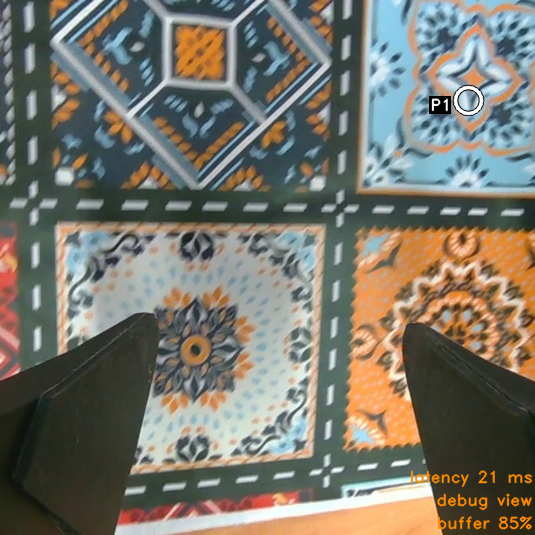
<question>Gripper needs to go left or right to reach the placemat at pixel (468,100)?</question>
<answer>right</answer>
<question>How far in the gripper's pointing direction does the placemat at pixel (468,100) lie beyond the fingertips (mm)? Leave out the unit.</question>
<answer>114</answer>
